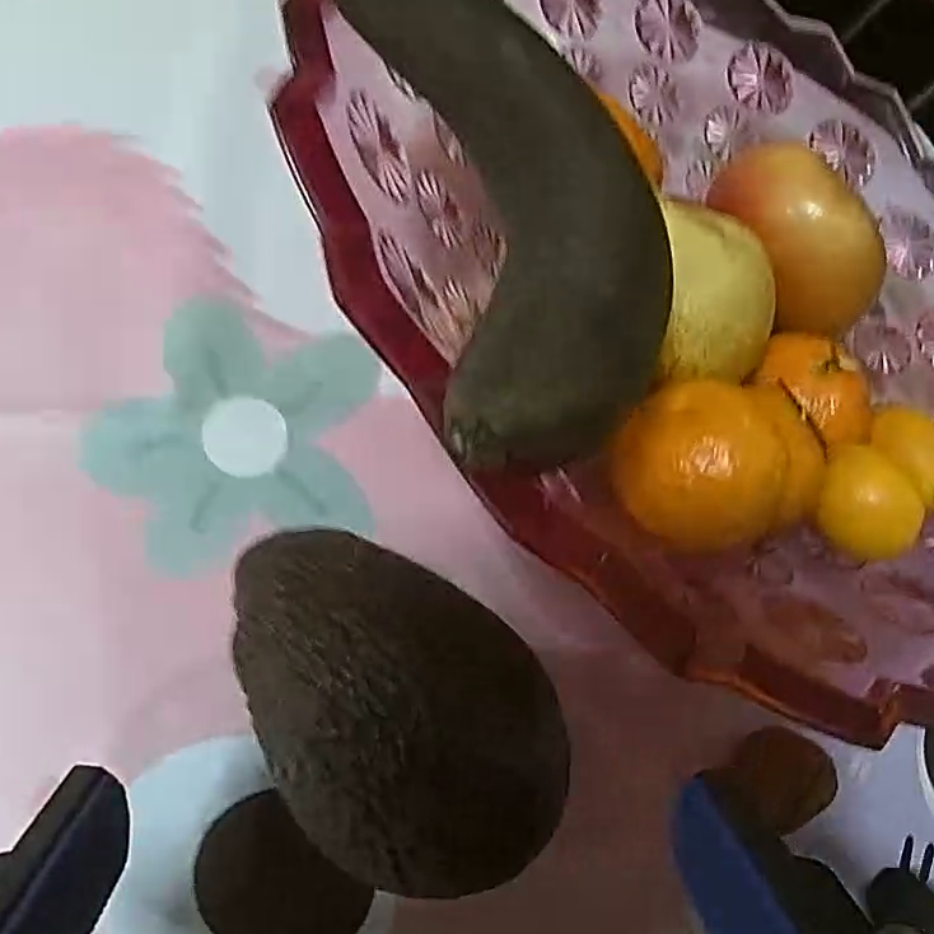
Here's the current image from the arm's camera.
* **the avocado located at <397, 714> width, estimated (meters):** 0.053
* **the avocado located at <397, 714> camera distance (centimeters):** 12.8
